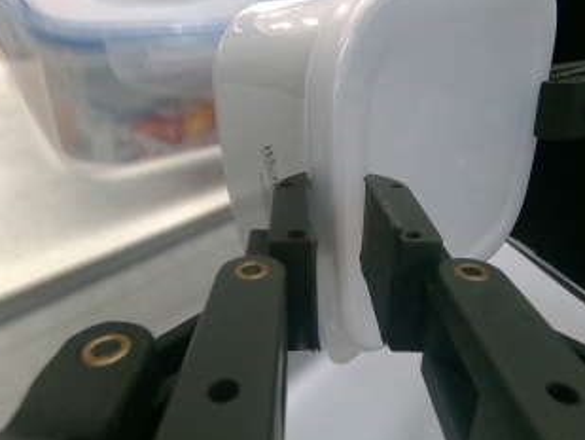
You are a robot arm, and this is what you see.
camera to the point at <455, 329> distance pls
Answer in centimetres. 6.6 centimetres
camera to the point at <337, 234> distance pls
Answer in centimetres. 11.7 centimetres
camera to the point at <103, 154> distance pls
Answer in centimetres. 17.4 centimetres
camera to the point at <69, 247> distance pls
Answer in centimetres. 15.7 centimetres
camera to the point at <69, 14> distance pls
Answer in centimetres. 14.0 centimetres
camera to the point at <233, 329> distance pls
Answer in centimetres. 6.2 centimetres
